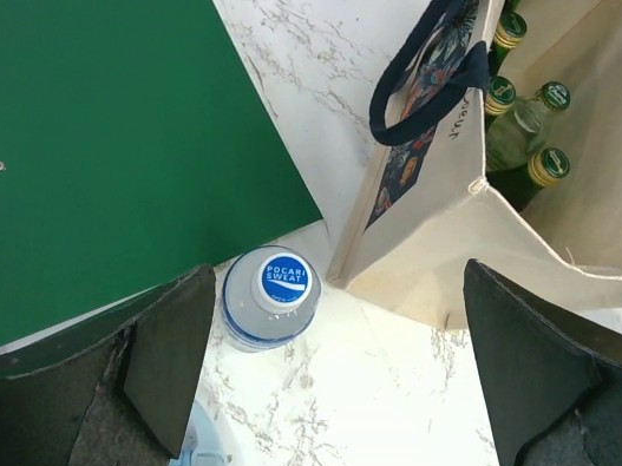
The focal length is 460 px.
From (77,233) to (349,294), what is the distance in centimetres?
24.8

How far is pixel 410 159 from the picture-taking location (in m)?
0.37

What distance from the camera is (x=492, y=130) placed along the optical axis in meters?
0.42

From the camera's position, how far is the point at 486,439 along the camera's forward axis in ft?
1.48

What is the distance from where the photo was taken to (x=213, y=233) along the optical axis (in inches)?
15.65

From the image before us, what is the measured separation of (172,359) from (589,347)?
3.58 inches

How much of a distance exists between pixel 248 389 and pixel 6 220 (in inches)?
9.32

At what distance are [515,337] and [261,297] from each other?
161 millimetres

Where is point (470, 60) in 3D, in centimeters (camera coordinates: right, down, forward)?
(9.1, -9.8, 25.5)

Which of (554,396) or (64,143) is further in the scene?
(64,143)

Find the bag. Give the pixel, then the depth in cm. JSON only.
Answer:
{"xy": [584, 217], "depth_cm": 32.4}

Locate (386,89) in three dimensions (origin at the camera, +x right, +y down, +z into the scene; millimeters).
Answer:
(64, -122, 386)

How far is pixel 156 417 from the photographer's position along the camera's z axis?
10.6 centimetres

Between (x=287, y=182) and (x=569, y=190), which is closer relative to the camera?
(x=569, y=190)

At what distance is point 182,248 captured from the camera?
38.6 centimetres

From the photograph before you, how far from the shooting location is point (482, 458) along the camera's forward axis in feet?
1.46

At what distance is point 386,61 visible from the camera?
55.6cm

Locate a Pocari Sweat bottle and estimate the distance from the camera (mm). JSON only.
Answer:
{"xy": [268, 294], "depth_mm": 242}
